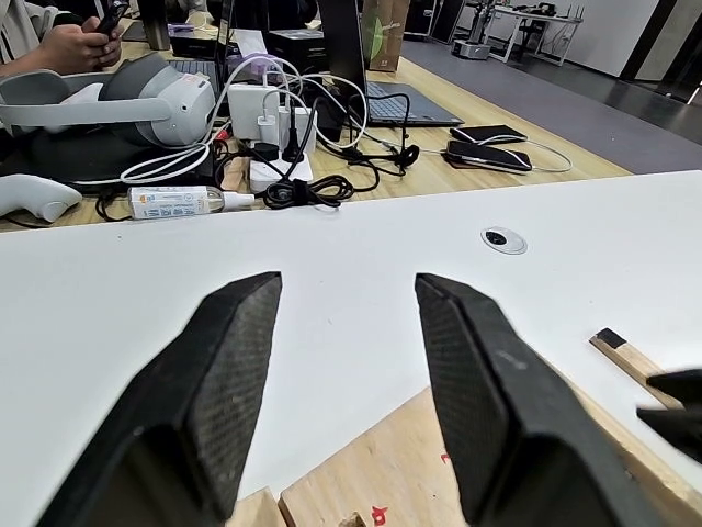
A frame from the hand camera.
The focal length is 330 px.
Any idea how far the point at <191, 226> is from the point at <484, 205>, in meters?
Roughly 0.412 m in a straight line.
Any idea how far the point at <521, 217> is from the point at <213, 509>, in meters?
Roughly 0.530 m in a straight line.
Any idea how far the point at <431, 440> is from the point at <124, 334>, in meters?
Roughly 0.256 m in a straight line.
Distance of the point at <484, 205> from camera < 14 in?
No
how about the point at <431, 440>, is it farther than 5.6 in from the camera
Yes
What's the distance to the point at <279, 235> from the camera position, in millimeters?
About 400 mm.
